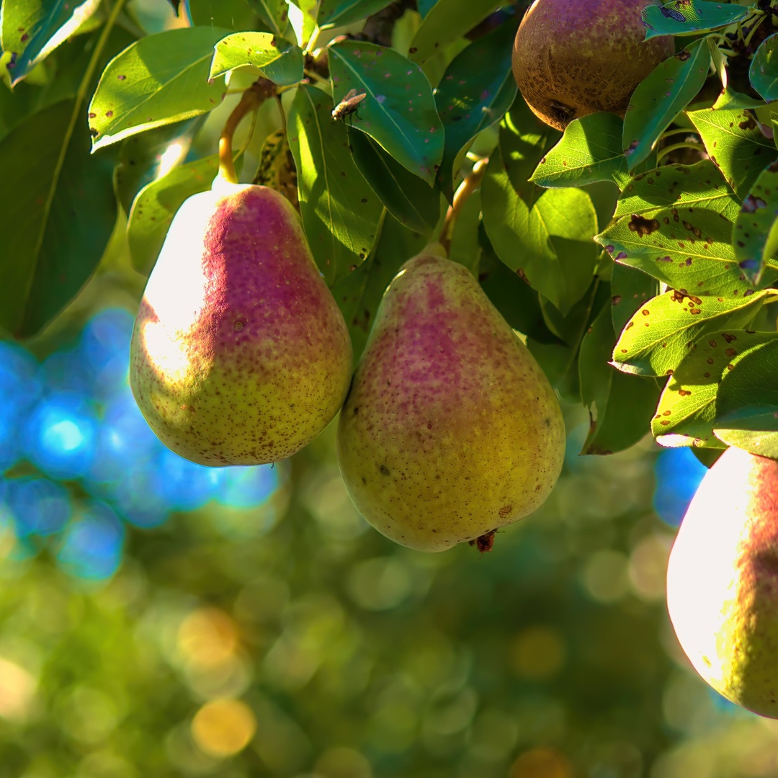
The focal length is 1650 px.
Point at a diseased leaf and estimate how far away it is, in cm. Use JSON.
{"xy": [331, 189], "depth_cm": 50.3}
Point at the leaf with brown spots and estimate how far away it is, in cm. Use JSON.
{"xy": [677, 328], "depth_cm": 45.4}
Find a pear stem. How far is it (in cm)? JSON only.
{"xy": [235, 119], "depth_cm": 53.1}
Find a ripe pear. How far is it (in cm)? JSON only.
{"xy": [446, 414], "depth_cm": 48.0}
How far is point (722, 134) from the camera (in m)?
0.433
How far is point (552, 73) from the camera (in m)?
0.461
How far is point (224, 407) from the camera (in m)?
0.470
